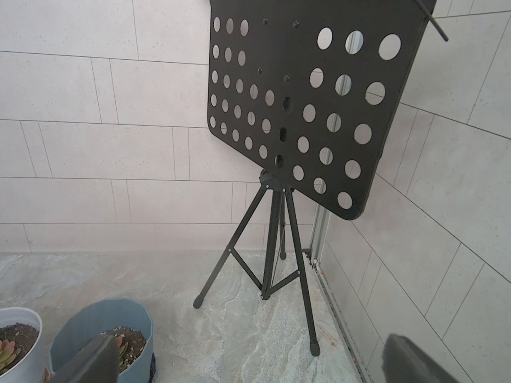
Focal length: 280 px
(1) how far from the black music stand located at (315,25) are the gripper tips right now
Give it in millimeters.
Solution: 369 millimeters
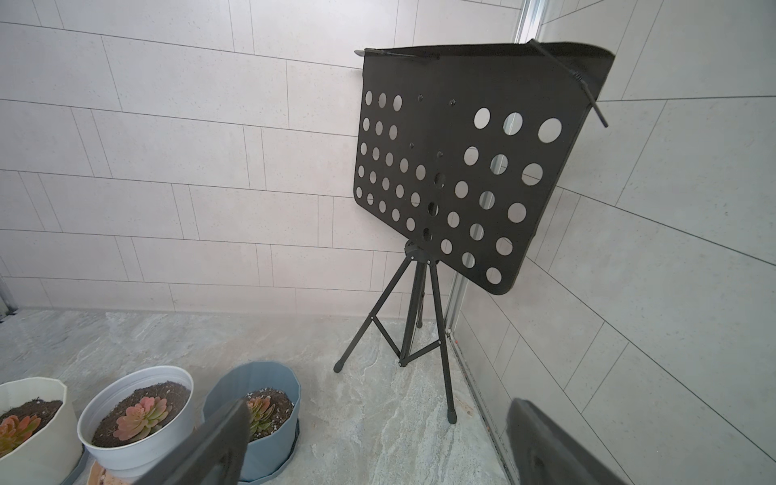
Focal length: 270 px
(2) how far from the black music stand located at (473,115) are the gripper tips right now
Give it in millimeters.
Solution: 371 millimeters
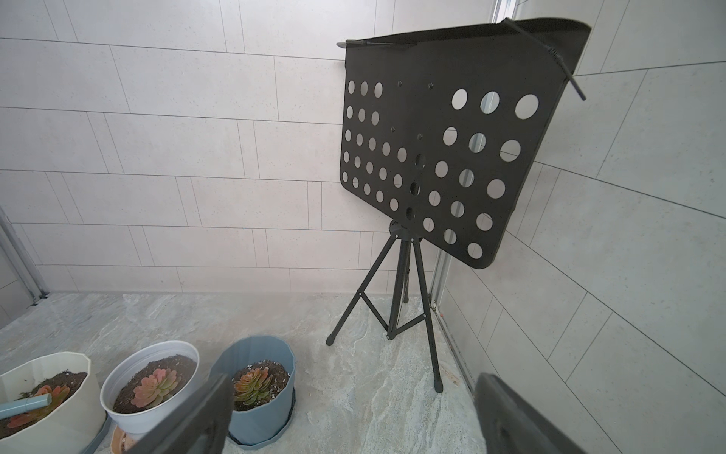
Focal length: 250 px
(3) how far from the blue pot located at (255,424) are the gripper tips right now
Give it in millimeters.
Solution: 402 millimeters
